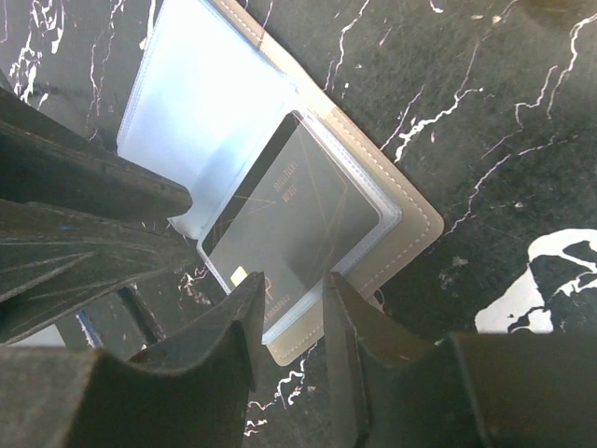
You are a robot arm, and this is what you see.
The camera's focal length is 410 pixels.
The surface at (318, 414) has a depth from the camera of 0.186 m.
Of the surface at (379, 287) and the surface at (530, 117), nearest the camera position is the surface at (530, 117).
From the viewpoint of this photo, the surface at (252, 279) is 0.134 m away.
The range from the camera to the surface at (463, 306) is 0.135 m.
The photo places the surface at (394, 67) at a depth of 0.134 m.
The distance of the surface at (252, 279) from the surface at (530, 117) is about 0.096 m.
